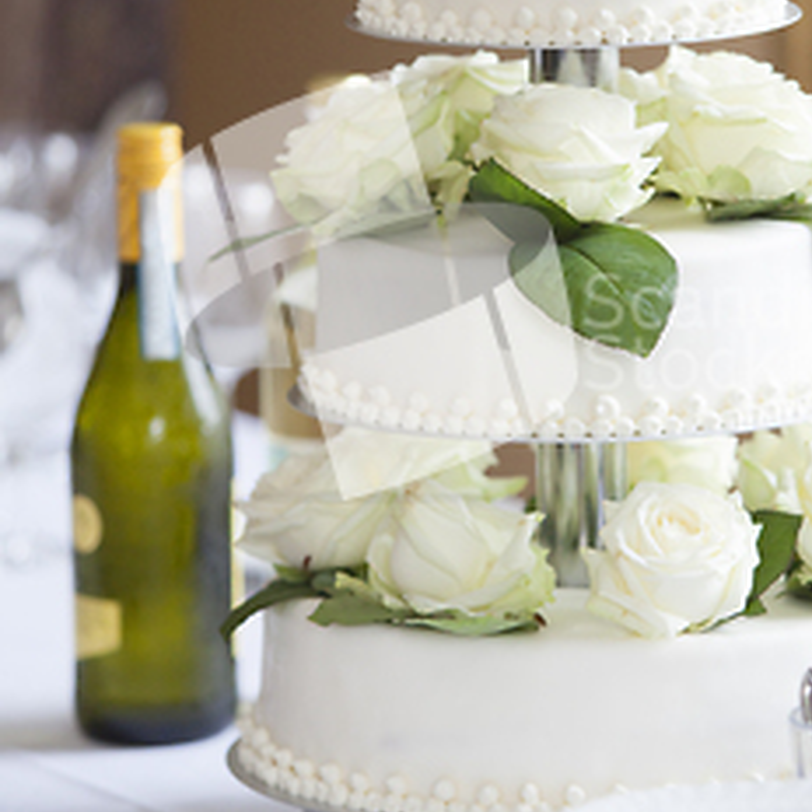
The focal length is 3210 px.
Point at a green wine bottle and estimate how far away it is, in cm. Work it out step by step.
Pixel: (152, 488)
Endpoints: (152, 124), (152, 740)
Size in pixels = 740 - 124 = 616 px
Real size ≈ 31.5 cm
Depth = focal length * real size / size in pixels = 3210 * 31.5 / 616 = 164.1 cm
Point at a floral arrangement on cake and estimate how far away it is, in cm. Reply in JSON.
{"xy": [642, 554], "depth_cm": 138.2}
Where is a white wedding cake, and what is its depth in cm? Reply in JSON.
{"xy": [575, 302], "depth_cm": 138.3}
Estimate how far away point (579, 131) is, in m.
1.370
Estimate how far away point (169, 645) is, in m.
1.638
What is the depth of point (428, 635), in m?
1.409
